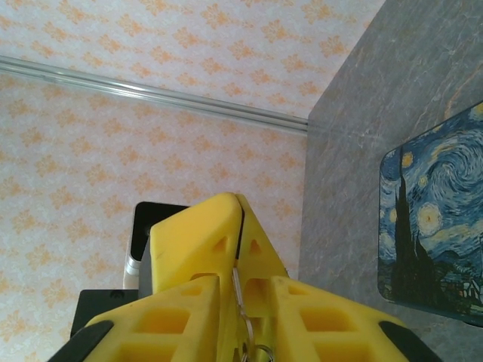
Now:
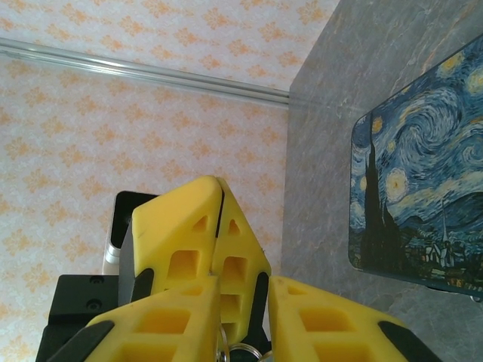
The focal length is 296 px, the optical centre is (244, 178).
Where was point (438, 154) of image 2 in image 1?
[473, 192]
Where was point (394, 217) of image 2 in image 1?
[427, 250]
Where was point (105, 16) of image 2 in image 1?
[137, 45]
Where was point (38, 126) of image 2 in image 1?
[67, 145]
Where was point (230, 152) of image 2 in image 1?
[248, 176]
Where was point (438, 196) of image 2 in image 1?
[475, 233]
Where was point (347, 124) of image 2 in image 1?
[369, 154]
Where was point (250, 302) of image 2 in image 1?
moved
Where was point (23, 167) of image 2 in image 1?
[50, 183]
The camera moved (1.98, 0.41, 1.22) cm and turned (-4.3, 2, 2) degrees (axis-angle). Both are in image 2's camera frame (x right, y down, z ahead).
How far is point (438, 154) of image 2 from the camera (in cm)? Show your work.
Same point in image 1: (473, 192)
Lens distortion: small
Corrected for the turn = (473, 192) rotated by (4.3, -2, -2) degrees = (457, 162)
Shift in x = 457 - 438 = 19 px
Pixels from centre = 457 - 244 = 213 px
Depth = (focal length * move right - pixels from centre * move ahead) / shift = (296 * 1.98 - 213 * 1.22) / 19 = (586.08 - 259.86) / 19 = 326.22 / 19 = 17.2 cm
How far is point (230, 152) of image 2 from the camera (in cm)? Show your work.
Same point in image 1: (248, 176)
Lens distortion: small
Corrected for the turn = (248, 176) rotated by (4.3, -2, -2) degrees = (237, 154)
Shift in x = 237 - 230 = 7 px, too small to triangulate
Estimated depth ~ 80.0 cm
